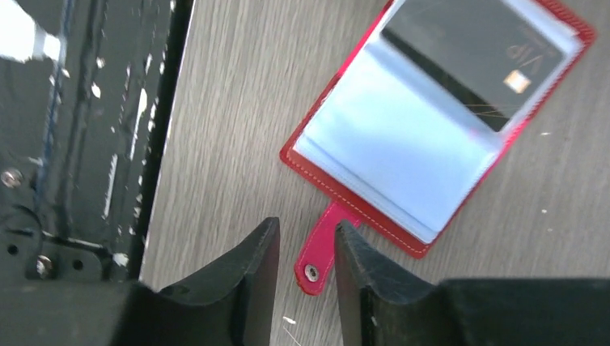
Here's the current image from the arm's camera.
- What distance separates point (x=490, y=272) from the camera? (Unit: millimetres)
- 203 millimetres
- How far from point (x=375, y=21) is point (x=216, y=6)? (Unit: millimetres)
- 91 millimetres
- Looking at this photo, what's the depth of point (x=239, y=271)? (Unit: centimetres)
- 8.8 centimetres
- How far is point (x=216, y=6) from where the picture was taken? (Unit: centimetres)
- 20.3 centimetres
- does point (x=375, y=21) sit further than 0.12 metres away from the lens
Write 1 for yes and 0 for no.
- 1
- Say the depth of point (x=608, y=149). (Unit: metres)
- 0.196 metres
